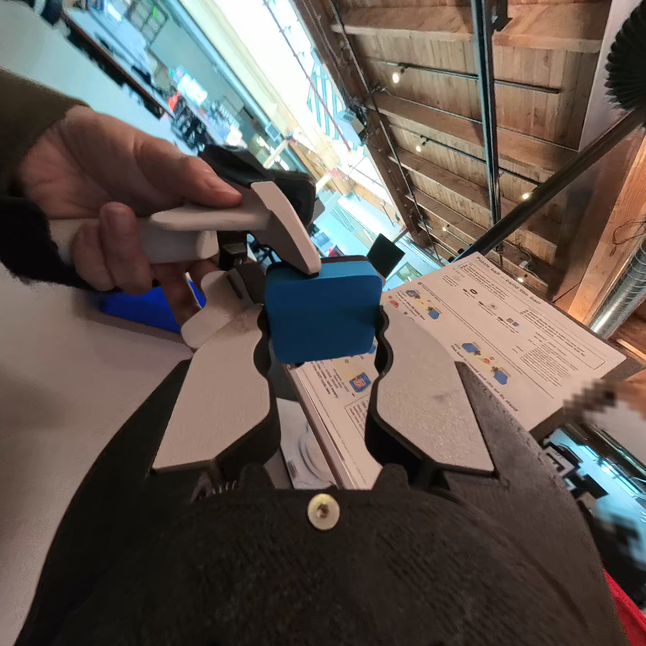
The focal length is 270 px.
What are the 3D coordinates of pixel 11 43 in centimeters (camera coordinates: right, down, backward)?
(-74.0, -66.3, -64.4)

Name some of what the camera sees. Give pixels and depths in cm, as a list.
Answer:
- printed instruction sheet [489,332]: 42.5 cm

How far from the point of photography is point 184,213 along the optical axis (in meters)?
0.115

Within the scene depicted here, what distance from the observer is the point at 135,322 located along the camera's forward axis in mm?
380

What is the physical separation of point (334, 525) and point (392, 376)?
0.149ft

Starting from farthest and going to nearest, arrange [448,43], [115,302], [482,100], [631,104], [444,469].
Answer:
[448,43] > [482,100] > [631,104] > [115,302] > [444,469]

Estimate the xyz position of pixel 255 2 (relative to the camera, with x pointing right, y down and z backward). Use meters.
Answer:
(-1.095, -5.175, -4.377)

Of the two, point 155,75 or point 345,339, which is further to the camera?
point 155,75

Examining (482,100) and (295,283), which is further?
(482,100)

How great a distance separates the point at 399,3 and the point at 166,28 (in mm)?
3631

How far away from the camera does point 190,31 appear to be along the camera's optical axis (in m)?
4.389

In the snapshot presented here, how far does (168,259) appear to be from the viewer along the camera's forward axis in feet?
0.520

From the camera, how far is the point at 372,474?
0.319m

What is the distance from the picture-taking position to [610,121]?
4.436 ft

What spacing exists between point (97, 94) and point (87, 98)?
0.538 feet

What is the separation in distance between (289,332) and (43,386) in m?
0.268

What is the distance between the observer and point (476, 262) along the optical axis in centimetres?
53.3

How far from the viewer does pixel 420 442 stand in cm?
6.6
